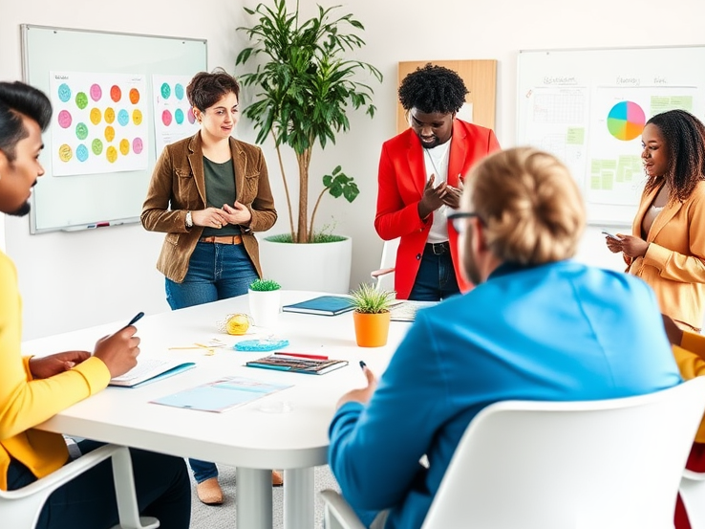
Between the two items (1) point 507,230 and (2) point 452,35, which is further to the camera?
(2) point 452,35

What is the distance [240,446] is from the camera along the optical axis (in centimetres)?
166

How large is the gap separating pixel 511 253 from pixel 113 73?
3.96 metres

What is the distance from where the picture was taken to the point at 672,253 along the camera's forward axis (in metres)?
3.19

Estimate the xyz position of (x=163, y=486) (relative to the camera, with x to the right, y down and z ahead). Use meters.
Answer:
(-0.43, 0.51, 2.21)

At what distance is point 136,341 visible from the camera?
2.07 metres

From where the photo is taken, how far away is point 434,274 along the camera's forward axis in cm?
344

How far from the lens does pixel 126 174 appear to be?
5.09 meters

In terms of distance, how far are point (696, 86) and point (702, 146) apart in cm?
207

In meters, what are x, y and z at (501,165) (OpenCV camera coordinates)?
(0.23, -0.15, 1.43)

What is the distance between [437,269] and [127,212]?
2.31 metres

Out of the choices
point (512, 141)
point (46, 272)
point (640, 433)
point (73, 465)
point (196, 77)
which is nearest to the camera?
point (640, 433)

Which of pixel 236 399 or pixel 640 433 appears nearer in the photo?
pixel 640 433

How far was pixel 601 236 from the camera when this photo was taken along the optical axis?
220 inches

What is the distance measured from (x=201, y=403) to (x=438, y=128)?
1.89m

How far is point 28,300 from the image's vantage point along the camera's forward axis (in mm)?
4623

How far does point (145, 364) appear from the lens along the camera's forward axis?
222 centimetres

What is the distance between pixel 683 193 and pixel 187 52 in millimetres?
3168

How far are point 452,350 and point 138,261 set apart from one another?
4147 mm

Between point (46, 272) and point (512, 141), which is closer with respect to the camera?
point (46, 272)

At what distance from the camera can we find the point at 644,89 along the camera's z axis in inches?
209

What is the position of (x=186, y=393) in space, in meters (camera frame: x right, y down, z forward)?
(-0.35, 0.27, 1.99)

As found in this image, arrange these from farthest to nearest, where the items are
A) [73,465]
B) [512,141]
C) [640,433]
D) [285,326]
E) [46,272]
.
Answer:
[512,141] → [46,272] → [285,326] → [73,465] → [640,433]
